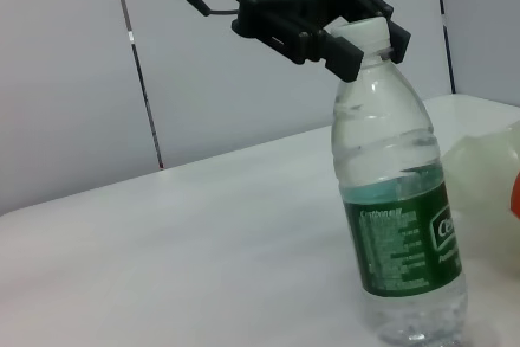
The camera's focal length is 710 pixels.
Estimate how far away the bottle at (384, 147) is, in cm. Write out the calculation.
Actual span ≈ 18.0 cm
Endpoints: (359, 21), (423, 339)
Span in the image = √((423 − 359)² + (339 − 21)²) = 324 px
Distance = focal length × actual span ÷ span in the image = 710 × 18.0 ÷ 324 = 39.4 cm
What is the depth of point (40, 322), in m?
0.52
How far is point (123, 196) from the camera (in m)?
0.79
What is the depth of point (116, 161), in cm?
87.1
